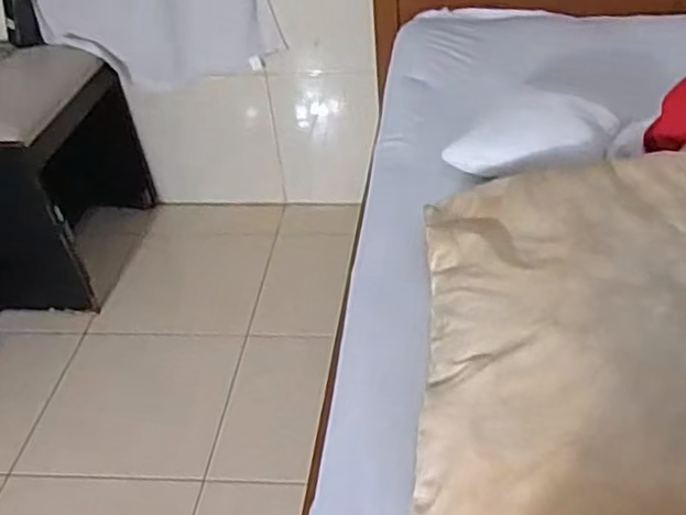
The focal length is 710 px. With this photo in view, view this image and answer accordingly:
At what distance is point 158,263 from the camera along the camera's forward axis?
2.042m

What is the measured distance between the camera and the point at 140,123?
2124mm

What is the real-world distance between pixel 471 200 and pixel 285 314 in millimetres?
957

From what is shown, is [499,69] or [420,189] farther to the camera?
[499,69]

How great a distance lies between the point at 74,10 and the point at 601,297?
1740mm

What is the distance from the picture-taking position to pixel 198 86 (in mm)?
2023

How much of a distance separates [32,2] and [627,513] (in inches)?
77.02

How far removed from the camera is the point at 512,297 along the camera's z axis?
70.4 cm

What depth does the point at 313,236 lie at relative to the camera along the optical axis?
2.010m

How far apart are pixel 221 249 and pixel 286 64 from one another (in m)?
0.541

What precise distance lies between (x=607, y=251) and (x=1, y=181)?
1589 millimetres

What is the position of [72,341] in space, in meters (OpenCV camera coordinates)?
(-0.680, 0.216, 1.844)

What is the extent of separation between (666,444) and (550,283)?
0.611ft

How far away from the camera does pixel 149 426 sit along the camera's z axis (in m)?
1.604

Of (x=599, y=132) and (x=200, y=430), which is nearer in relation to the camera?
(x=599, y=132)

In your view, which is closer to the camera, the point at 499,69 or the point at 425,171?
the point at 425,171

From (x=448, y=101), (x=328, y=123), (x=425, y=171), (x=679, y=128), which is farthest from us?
(x=328, y=123)

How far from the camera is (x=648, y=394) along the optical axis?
1.922ft

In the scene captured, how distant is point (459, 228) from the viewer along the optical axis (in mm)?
901

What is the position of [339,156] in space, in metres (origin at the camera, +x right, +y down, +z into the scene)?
(-0.004, -0.295, 2.117)

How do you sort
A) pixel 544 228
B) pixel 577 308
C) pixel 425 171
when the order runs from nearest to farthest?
pixel 577 308 → pixel 544 228 → pixel 425 171

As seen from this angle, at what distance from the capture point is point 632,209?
2.500ft

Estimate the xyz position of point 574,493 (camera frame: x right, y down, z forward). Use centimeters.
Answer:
(18.4, 18.8, 54.9)
